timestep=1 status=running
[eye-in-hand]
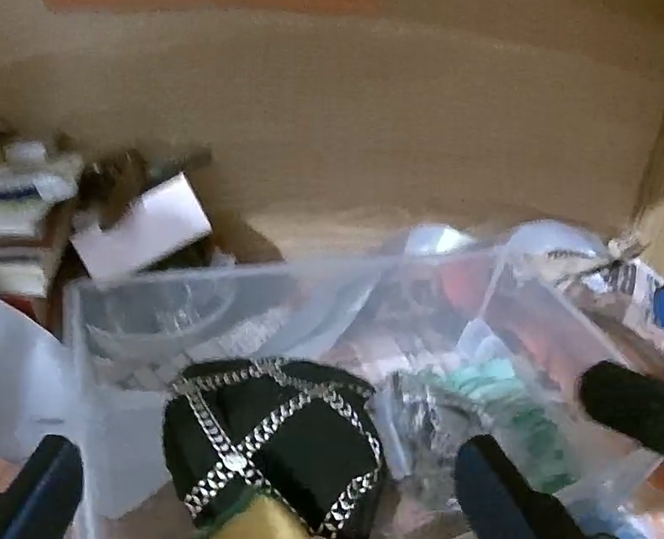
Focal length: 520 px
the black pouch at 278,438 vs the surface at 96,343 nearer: The black pouch at 278,438
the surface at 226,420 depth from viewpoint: 21.2 cm
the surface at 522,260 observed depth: 30.5 cm
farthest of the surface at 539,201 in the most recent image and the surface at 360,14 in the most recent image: The surface at 539,201 in the most recent image
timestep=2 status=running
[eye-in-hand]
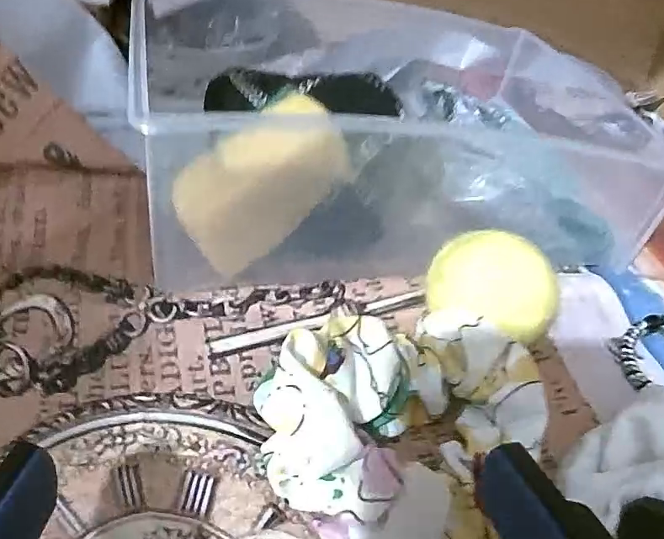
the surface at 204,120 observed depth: 13.3 cm
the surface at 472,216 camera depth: 19.8 cm
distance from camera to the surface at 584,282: 23.8 cm
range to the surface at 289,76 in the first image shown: 31.6 cm
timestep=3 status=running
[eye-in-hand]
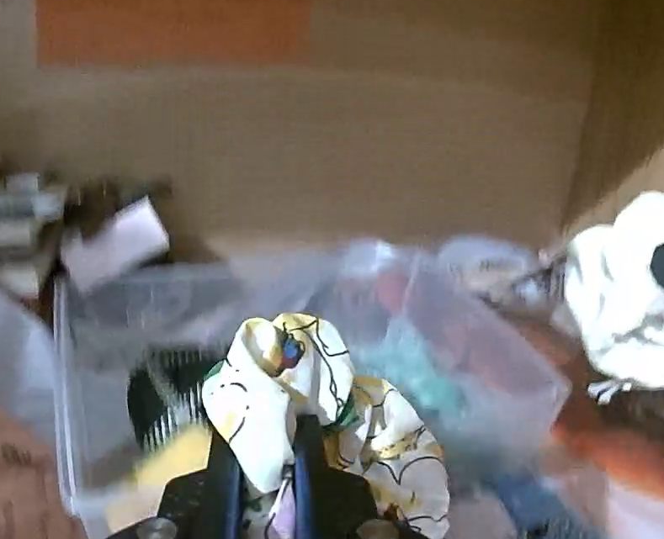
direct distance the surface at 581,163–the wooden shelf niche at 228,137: 37.6 cm
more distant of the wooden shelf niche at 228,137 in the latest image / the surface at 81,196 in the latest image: The wooden shelf niche at 228,137 in the latest image
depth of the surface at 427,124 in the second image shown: 15.9 cm
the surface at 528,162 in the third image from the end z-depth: 40.9 cm
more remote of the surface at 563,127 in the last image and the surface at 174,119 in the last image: The surface at 563,127 in the last image
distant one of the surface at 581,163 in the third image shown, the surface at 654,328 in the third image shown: The surface at 581,163 in the third image shown
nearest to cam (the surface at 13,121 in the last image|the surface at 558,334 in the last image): The surface at 13,121 in the last image
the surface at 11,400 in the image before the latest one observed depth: 13.3 cm
